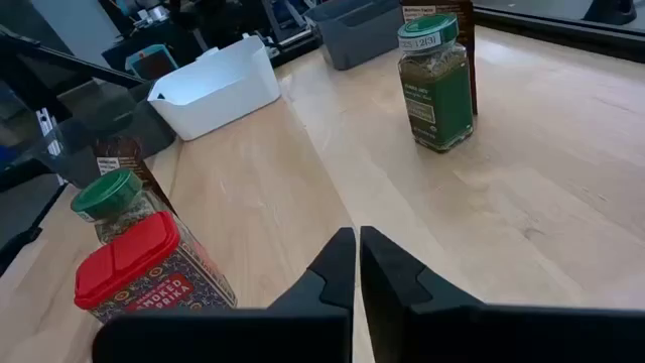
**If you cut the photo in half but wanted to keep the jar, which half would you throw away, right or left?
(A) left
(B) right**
A

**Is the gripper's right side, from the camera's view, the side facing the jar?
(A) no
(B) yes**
B

